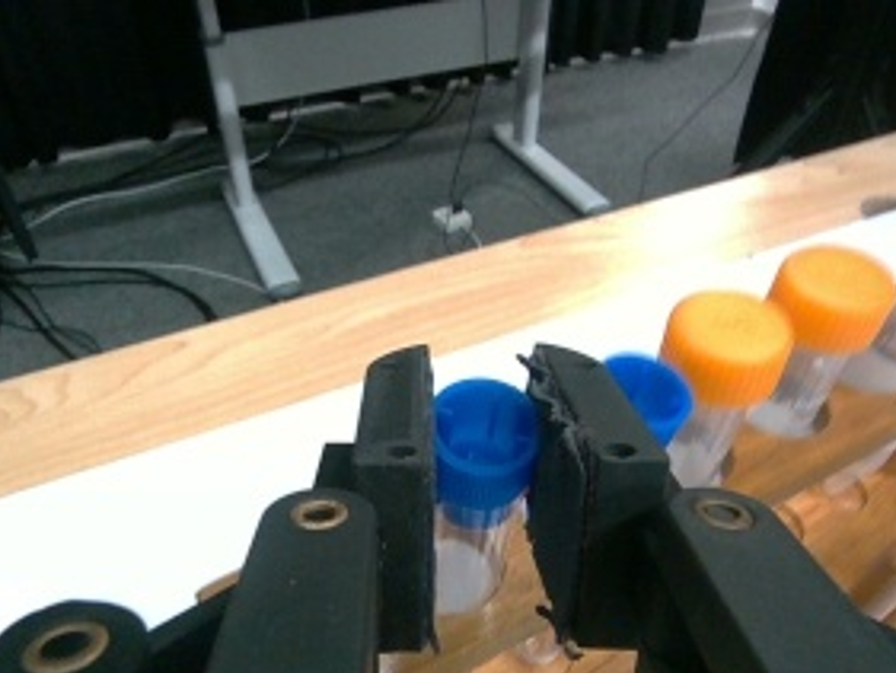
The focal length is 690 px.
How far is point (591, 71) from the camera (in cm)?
223.0
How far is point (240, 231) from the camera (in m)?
1.55
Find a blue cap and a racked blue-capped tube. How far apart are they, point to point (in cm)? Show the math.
Blue cap: pixel (655, 387), depth ≈ 9.6 cm
Racked blue-capped tube: pixel (483, 406), depth ≈ 10.0 cm
Offset in the image plane ≈ 2.4 cm
Depth offset = 10.0 - 9.6 = 0.4 cm
Distance = √(offset in the image plane² + depth offset²) = √(2.4² + 0.4²) = 2.4 cm
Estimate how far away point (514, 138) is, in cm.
175.9
